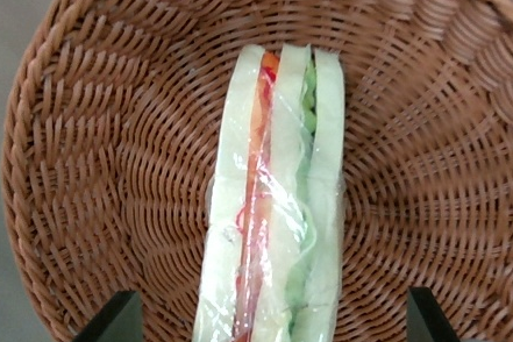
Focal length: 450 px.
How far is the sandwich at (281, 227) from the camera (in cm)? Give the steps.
True span ~ 5.0 cm
Endpoints: (208, 218), (341, 236)
Span in pixels = sqrt((341 - 208)**2 + (236 - 218)**2) = 134 px
Distance from the camera = focal length * true span / span in pixels = 450 * 5.0 / 134 = 16.8 cm
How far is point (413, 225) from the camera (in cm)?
23.7
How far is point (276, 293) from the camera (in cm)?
15.4
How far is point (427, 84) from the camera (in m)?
0.218
